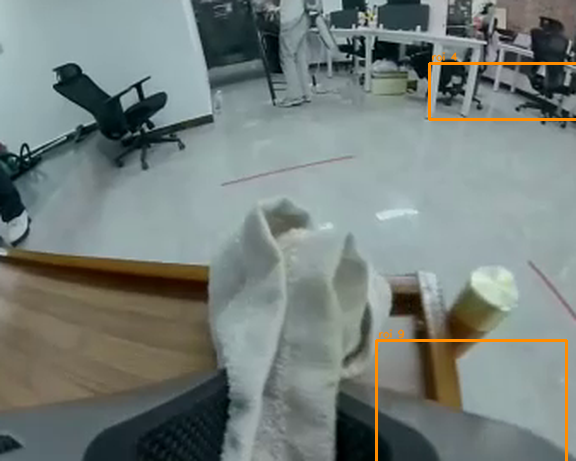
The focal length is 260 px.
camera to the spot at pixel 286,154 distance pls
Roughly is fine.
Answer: Close to 1.8 meters.
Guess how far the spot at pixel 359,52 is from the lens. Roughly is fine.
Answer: Approximately 3.5 meters.
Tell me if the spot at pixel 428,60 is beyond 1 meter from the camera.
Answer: yep
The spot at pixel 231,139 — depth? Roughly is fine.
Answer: Estimated at 2.2 meters.
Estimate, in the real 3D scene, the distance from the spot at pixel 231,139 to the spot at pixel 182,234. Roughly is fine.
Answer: Best guess: 1.2 meters.
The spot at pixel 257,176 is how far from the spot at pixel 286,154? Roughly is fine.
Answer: My estimate is 0.3 meters.
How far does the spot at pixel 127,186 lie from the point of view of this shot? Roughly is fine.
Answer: It's roughly 1.8 meters from the lens.
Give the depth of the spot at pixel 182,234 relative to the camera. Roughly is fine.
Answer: The spot at pixel 182,234 sits about 1.3 meters away.
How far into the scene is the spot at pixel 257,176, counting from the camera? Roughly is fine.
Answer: 1.6 meters.
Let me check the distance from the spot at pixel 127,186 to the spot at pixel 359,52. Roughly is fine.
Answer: About 3.8 meters, straight-line.
